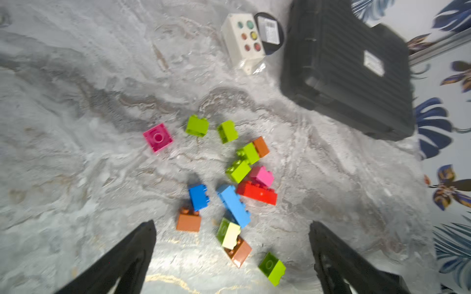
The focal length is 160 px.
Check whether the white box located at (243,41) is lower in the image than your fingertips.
No.
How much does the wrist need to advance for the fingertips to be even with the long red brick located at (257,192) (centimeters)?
About 14.7 cm.
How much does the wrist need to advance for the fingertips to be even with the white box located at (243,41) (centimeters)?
Approx. 29.0 cm.
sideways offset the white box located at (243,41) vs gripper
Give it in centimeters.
From here, 2.1 cm right.
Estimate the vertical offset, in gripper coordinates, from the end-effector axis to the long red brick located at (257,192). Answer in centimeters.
Shift 11.3 cm down.
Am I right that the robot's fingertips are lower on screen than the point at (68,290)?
No.
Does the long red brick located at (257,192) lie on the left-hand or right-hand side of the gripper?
That's right.
